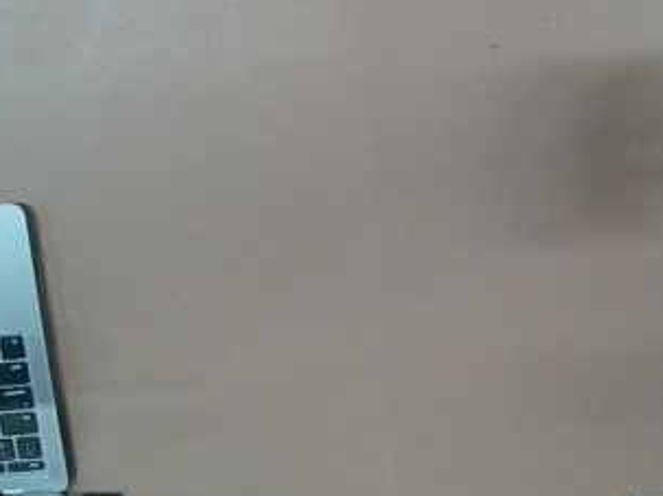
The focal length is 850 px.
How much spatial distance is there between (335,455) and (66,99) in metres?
0.31

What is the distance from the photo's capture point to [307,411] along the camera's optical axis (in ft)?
2.01

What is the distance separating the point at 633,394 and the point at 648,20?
25.7 cm

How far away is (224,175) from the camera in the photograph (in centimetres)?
58.7

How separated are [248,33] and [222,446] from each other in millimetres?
291

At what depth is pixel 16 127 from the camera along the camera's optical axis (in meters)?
0.60

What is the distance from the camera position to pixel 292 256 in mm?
591

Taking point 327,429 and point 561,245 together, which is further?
point 327,429

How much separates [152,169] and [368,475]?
0.26m

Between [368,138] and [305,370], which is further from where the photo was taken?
[305,370]

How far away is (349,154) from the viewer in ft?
1.88

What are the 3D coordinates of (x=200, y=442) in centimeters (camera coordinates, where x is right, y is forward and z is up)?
(-9.2, 62.7, -13.8)

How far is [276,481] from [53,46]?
338mm

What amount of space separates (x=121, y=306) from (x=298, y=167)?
0.524 ft

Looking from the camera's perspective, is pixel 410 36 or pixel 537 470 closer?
pixel 410 36

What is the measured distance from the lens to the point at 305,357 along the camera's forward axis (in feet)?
1.98

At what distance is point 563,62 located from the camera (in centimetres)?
54.1

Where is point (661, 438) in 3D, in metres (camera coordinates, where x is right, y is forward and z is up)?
(0.234, 0.581, -0.135)

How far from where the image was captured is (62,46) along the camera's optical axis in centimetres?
58.4

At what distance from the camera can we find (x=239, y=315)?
0.60m

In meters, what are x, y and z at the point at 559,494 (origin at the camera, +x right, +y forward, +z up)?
(0.163, 0.599, -0.177)
